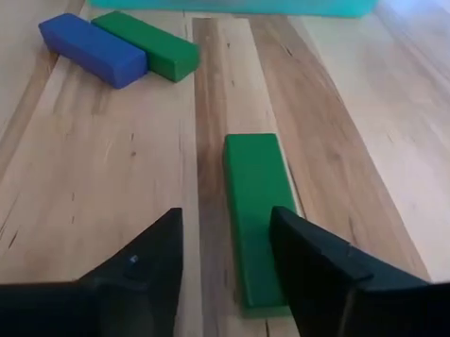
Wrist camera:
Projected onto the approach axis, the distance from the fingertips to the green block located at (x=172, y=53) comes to five centimetres.
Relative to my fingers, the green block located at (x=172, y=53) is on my left.
